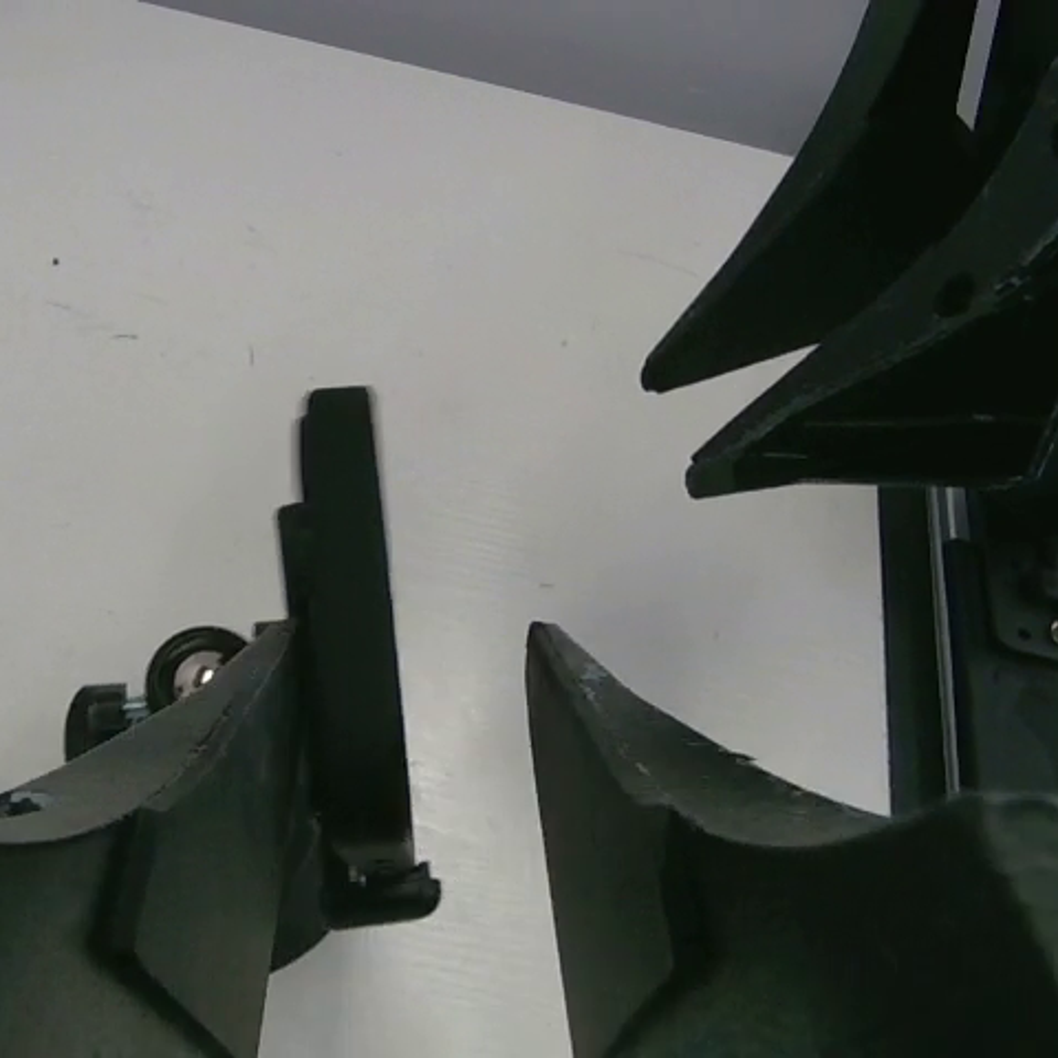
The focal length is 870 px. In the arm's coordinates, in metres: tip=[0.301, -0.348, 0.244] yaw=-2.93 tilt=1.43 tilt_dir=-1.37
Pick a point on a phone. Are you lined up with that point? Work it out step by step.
Phone: pixel (342, 574)
Where the gripper would land if lowered vertically: (362, 879)
Offset right in the picture ≈ -0.012 m
Offset up in the picture ≈ 0.001 m
Picture right, in the arm's axes = (cos(yaw), sin(yaw)) = (cos(-2.93), sin(-2.93)) = (-0.978, -0.210)
Picture up, in the arm's axes = (-sin(yaw), cos(yaw)) = (0.210, -0.978)
Move = offset right × picture right + offset up × picture up = -0.012 × (-0.978, -0.210) + 0.001 × (0.210, -0.978) = (0.012, 0.002) m
Target = tip + move = (0.301, -0.348) + (0.012, 0.002) = (0.313, -0.346) m
Length of the move = √(0.012² + 0.002²) = 0.012 m
Lined up (within 0.02 m)? 0.012 < 0.02, so yes
